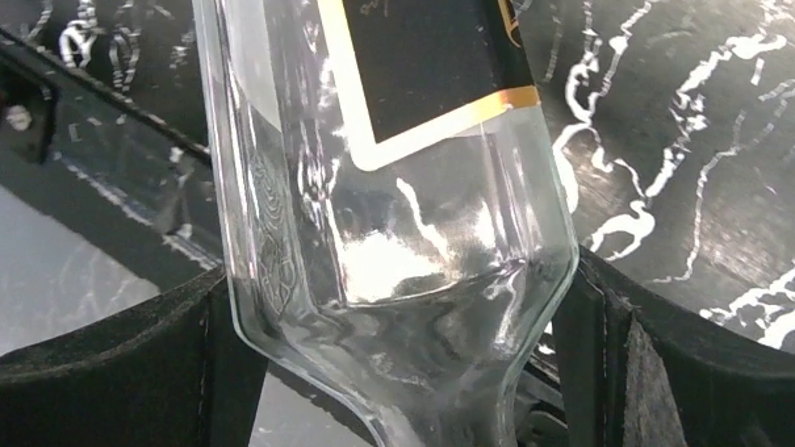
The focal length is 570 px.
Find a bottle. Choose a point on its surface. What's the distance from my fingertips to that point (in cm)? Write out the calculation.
Where the fingertips would meet: pixel (418, 255), depth ≈ 14.9 cm
Bottle: pixel (404, 253), depth ≈ 10.7 cm
Ahead = object depth - fingertip depth = 10.7 - 14.9 = -4.2 cm
Right of the fingertips ≈ -0.1 cm
Down from the fingertips ≈ -0.5 cm
Distance = sqrt(ahead^2 + right^2 + down^2) = sqrt((-4.2)^2 + (-0.1)^2 + (-0.5)^2) = 4.2 cm
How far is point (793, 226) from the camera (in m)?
0.269
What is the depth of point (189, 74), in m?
0.375
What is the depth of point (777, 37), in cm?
25.3
